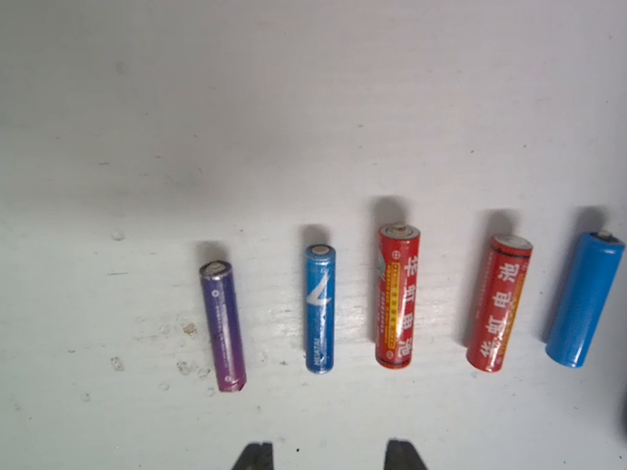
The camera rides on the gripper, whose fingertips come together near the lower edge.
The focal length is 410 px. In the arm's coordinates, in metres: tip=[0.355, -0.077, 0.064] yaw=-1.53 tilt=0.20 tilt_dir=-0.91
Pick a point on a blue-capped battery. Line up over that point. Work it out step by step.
Blue-capped battery: at (600, 249)
Spot straight below the gripper: (312, 340)
Error right in the picture ≈ 0.101 m
Error up in the picture ≈ 0.025 m
Picture right, in the arm's axes = (cos(yaw), sin(yaw)) = (cos(-1.53), sin(-1.53)) = (0.041, -0.999)
Picture up, in the arm's axes = (-sin(yaw), cos(yaw)) = (0.999, 0.041)
Move = error right × picture right + error up × picture up = 0.101 × (0.041, -0.999) + 0.025 × (0.999, 0.041) = (0.029, -0.100) m
Goal = tip + move = (0.355, -0.077) + (0.029, -0.100) = (0.384, -0.177) m
Distance to move = √(0.029² + (-0.100)²) = 0.104 m
Lined up to begin with (within 0.02 m)? 0.104 ≥ 0.02, so no
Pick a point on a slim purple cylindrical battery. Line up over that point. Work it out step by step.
Slim purple cylindrical battery: at (215, 272)
Spot straight below the gripper: (312, 340)
Error right in the picture ≈ -0.030 m
Error up in the picture ≈ 0.025 m
Picture right, in the arm's axes = (cos(yaw), sin(yaw)) = (cos(-1.53), sin(-1.53)) = (0.041, -0.999)
Picture up, in the arm's axes = (-sin(yaw), cos(yaw)) = (0.999, 0.041)
Move = error right × picture right + error up × picture up = -0.030 × (0.041, -0.999) + 0.025 × (0.999, 0.041) = (0.024, 0.031) m
Goal = tip + move = (0.355, -0.077) + (0.024, 0.031) = (0.379, -0.046) m
Distance to move = √(0.024² + 0.031²) = 0.039 m
Lined up to begin with (within 0.02 m)? 0.039 ≥ 0.02, so no
